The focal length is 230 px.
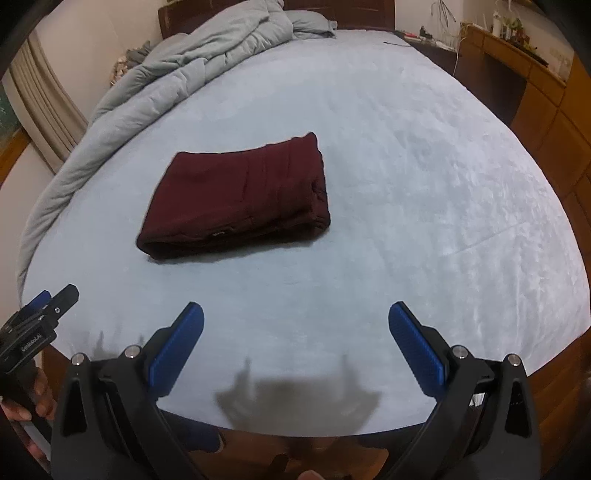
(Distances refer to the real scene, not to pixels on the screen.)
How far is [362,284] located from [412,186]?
7.40 inches

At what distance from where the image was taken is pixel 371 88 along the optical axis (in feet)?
1.696

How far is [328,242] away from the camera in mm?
304

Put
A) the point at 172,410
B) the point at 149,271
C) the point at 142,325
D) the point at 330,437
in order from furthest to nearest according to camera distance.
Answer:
1. the point at 149,271
2. the point at 142,325
3. the point at 172,410
4. the point at 330,437

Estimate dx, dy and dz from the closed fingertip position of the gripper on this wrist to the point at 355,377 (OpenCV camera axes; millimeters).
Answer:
(66, 116, 92)

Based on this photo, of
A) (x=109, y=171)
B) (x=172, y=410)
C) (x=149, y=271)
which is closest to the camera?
(x=172, y=410)

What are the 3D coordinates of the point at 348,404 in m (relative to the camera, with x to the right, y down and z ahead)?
(0.059, 0.182, 0.208)

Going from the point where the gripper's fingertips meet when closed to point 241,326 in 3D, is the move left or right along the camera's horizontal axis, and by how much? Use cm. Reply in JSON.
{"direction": "left", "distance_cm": 6.9}

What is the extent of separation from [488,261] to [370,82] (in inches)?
23.70

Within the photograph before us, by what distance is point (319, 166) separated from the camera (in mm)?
295

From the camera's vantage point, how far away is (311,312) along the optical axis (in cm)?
26.3

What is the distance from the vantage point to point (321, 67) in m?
0.648

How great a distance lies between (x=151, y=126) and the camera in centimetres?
63.3

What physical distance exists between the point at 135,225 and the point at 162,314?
22.1 cm

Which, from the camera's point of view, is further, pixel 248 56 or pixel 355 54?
pixel 248 56

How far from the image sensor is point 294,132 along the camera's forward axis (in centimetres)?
45.3

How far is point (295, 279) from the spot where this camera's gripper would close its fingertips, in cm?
15.6

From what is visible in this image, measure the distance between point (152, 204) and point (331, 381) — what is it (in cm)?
37.0

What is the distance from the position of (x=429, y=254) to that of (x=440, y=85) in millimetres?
677

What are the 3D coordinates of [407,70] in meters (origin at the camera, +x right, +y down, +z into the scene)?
(0.410, -0.640, 0.581)

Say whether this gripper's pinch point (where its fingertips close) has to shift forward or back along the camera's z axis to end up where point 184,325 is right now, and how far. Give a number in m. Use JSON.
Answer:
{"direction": "back", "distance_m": 0.039}

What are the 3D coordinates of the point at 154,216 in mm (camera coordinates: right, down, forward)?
(-219, -42, 301)

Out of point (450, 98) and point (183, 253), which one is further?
point (450, 98)

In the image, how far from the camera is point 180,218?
0.281 metres

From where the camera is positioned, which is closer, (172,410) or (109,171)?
(172,410)

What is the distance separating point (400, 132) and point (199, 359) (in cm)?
53.5

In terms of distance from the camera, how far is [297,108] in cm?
51.0
